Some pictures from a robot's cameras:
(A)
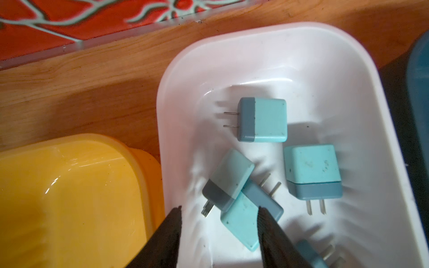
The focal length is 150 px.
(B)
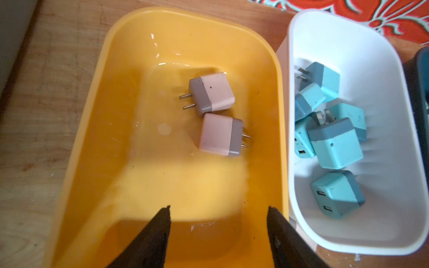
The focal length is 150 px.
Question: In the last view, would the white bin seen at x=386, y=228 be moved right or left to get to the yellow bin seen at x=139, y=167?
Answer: left

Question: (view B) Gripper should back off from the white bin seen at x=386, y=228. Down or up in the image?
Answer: up

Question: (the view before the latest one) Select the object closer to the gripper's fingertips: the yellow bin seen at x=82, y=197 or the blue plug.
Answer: blue plug

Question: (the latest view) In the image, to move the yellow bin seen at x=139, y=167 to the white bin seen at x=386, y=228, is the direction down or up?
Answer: down

